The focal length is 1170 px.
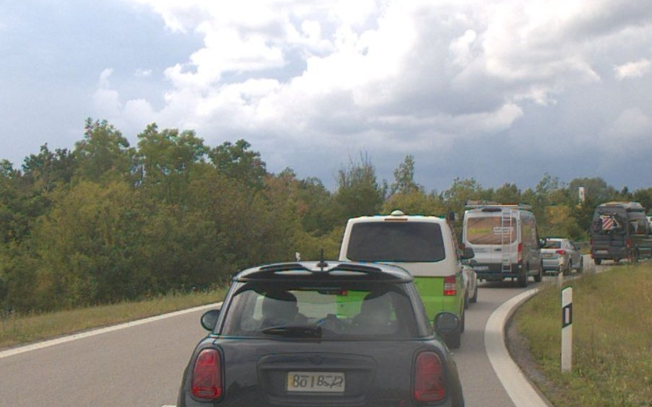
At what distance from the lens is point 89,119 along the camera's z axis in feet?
185

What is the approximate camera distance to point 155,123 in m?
56.2

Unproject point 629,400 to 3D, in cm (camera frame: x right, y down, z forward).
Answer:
(308, 191, 1186)

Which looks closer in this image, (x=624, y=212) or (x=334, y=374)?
(x=334, y=374)

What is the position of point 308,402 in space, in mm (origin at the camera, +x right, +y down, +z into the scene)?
(-96, 1053, 6441)

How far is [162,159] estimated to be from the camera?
2221 inches

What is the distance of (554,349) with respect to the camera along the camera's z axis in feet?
57.0

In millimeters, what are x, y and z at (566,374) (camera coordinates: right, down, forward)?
(2886, 1954, 14041)

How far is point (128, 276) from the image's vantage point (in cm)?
4144

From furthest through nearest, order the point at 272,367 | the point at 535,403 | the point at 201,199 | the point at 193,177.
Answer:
the point at 193,177 → the point at 201,199 → the point at 535,403 → the point at 272,367

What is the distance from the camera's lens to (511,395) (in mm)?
12106

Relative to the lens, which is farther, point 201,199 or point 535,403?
point 201,199

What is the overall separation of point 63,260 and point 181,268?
14.1ft

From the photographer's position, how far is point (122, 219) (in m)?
41.9

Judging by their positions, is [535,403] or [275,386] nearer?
[275,386]

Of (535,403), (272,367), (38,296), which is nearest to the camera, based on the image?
(272,367)

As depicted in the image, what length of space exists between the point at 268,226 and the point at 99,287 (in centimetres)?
1045

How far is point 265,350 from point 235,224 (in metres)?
40.3

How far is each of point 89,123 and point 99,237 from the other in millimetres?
16261

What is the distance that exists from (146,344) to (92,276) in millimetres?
22243

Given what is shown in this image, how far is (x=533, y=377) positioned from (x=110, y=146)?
145 feet

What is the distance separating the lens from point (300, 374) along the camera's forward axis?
659 cm

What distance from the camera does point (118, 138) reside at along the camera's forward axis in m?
58.8
